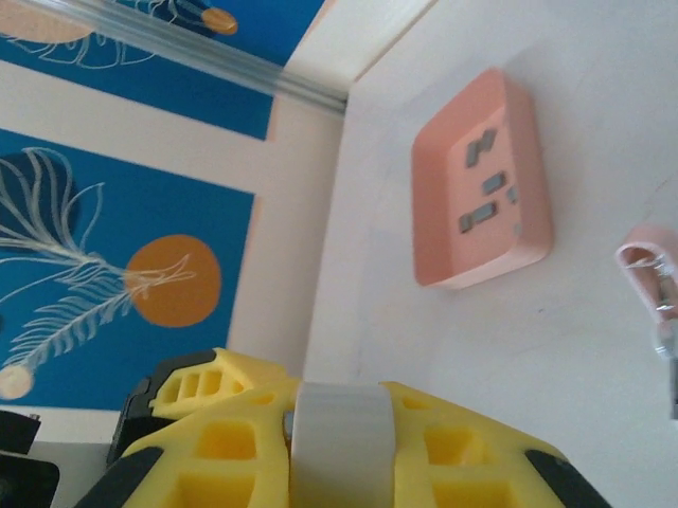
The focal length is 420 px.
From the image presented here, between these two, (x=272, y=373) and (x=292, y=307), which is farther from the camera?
(x=292, y=307)

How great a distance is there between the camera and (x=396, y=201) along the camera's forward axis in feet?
1.83

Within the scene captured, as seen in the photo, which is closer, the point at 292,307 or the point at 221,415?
the point at 221,415

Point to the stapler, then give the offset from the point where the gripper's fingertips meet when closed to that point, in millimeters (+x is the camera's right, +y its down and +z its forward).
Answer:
[645, 259], offset (149, -31, 107)

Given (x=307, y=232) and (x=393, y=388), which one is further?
(x=307, y=232)

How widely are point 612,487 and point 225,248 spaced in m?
0.66

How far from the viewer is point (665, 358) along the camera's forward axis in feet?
0.77

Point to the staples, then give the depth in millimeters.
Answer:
(479, 215), 393 millimeters

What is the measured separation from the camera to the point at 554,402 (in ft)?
0.95

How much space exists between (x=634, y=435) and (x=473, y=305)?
163 mm

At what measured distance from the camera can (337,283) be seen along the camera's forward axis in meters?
0.68

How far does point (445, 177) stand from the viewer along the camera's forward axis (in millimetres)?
457

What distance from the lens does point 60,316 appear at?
65.3 cm

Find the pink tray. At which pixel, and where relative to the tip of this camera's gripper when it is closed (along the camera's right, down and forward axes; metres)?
(436, 227), offset (0.102, -0.061, 0.335)

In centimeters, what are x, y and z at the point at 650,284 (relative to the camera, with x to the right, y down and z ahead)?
(16.0, 1.5, 20.9)

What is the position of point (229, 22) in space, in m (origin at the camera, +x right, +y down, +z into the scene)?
(-0.186, -0.400, 0.714)

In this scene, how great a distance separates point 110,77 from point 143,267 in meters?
0.33

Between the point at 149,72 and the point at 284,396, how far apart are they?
0.81 metres

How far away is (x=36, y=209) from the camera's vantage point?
653 millimetres

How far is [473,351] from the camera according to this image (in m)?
0.37
